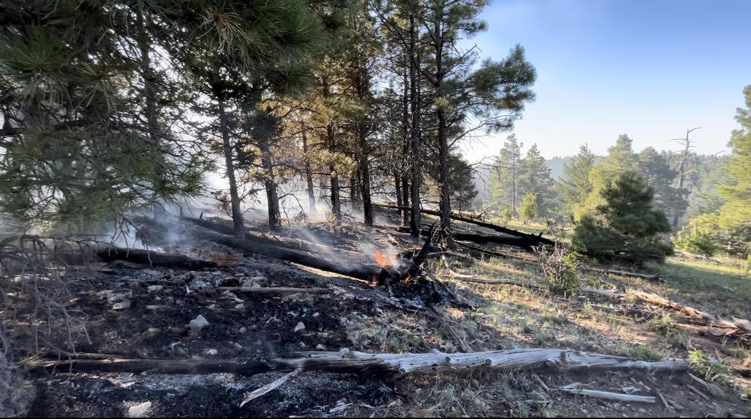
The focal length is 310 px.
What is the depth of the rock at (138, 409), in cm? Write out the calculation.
Edges: (127, 414), (151, 406)
True size: about 20.9 cm
Size in pixels = sqrt((151 - 127)^2 + (414 - 406)^2) = 25 px
Distance = focal length * true size / size in pixels = 310 * 20.9 / 25 = 259.2 cm
